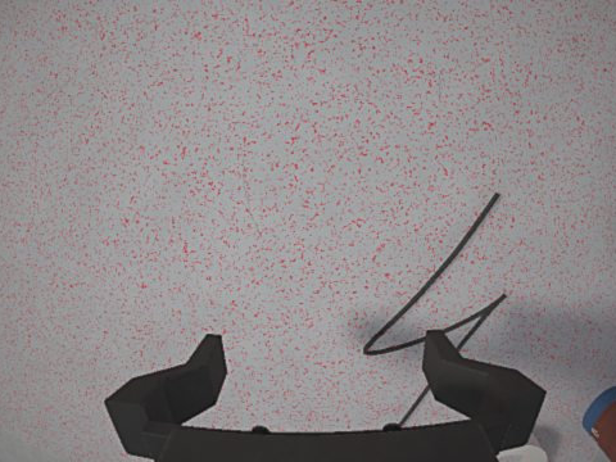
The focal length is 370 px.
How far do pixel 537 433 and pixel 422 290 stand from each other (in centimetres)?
17.4

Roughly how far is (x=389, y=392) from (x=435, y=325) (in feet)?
0.169

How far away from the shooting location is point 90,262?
7.53 inches

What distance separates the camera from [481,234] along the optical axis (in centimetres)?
18.2

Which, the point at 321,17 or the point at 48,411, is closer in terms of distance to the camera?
the point at 321,17

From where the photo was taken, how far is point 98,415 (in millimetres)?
220

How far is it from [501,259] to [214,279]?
0.157m

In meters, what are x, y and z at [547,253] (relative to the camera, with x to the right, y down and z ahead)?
(0.140, 0.013, 0.184)

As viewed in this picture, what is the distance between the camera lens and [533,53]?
158mm

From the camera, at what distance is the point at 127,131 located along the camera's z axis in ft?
0.570

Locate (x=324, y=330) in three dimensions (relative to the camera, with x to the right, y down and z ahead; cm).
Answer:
(0.9, 5.4, 19.7)

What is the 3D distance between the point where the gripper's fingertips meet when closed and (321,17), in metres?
0.155

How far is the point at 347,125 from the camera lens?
17.1cm

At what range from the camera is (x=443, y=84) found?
0.541 feet

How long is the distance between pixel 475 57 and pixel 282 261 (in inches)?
5.75

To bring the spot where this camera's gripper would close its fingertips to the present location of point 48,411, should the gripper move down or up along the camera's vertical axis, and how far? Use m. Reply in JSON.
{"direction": "down", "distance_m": 0.097}

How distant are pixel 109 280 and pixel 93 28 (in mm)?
145

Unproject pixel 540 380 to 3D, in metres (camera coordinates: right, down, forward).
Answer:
(0.160, 0.104, 0.205)

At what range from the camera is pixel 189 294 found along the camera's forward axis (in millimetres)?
194

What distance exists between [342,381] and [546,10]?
0.248 metres

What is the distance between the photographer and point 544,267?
7.31 inches
